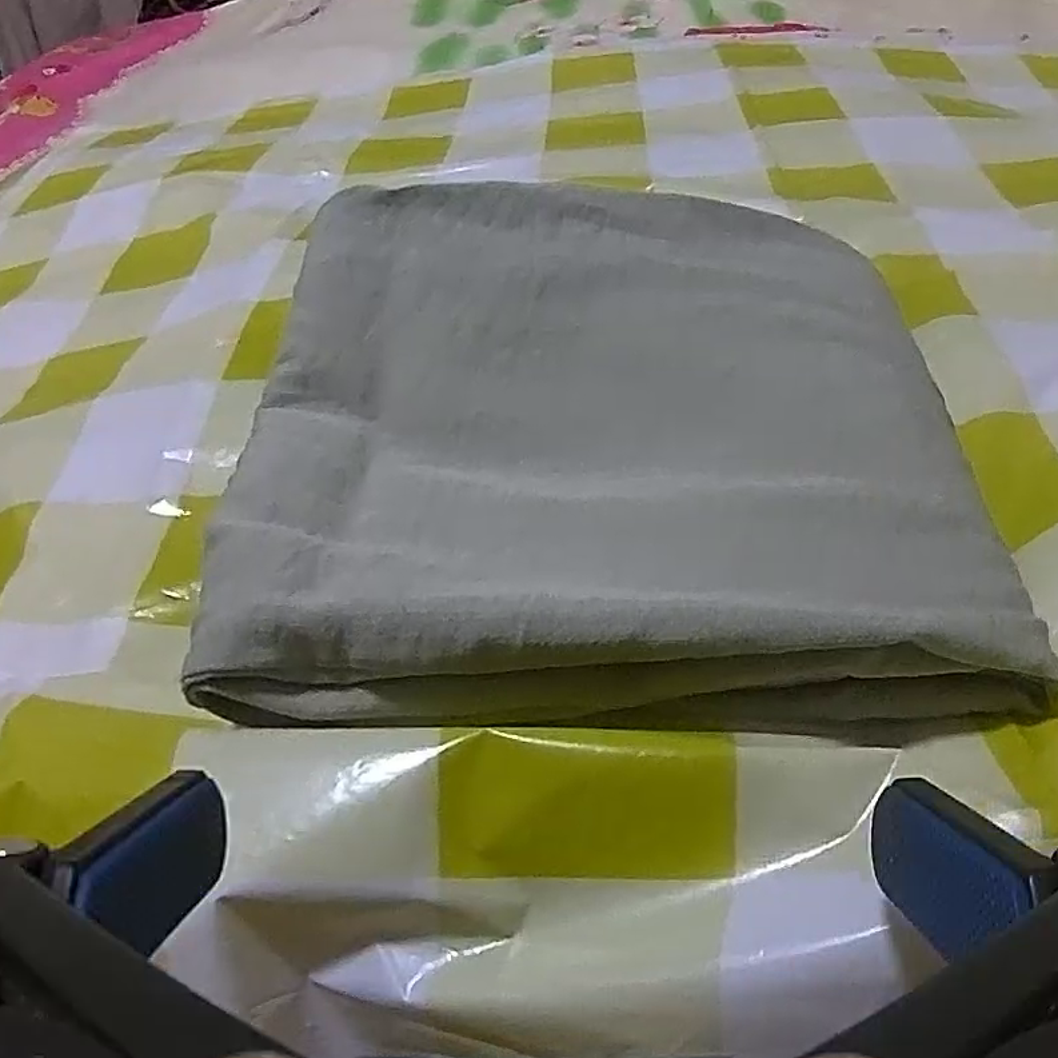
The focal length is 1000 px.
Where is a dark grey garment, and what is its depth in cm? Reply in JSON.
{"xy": [579, 454], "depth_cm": 24.8}
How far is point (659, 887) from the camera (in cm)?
17.2
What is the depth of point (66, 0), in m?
1.739
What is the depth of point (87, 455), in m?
0.337
